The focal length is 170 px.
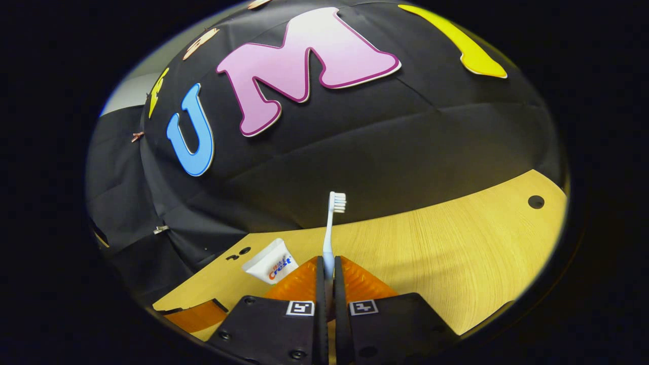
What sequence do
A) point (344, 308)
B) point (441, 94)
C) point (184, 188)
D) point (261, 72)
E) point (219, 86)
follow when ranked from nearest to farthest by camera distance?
point (344, 308) → point (441, 94) → point (261, 72) → point (219, 86) → point (184, 188)

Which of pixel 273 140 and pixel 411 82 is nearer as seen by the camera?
pixel 411 82

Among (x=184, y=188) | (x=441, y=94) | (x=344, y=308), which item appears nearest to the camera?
(x=344, y=308)

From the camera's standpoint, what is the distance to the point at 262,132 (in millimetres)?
298

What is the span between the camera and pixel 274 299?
63mm

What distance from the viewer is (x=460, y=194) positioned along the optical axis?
0.872ft

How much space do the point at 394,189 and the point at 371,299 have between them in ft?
0.885

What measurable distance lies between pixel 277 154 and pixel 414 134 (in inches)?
10.41

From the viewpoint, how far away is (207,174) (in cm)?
42.7

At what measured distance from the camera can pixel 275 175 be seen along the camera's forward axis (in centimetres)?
35.6

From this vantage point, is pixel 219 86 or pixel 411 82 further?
pixel 219 86

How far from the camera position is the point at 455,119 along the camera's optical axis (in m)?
0.186

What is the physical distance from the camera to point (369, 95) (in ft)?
0.704

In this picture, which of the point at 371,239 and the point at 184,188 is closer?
the point at 371,239

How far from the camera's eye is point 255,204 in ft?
1.466

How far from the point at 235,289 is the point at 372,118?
50.6 cm

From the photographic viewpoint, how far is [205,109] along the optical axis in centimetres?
29.7

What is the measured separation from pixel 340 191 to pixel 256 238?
16.13 inches

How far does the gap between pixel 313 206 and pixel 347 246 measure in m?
0.136

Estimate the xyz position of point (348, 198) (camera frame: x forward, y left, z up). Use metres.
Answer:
(0.349, -0.049, -0.029)

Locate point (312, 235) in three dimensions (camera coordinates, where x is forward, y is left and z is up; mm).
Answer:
(417, 34, -149)

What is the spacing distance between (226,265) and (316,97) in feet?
1.898

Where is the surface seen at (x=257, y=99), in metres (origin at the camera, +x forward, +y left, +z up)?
(0.259, 0.133, 0.196)
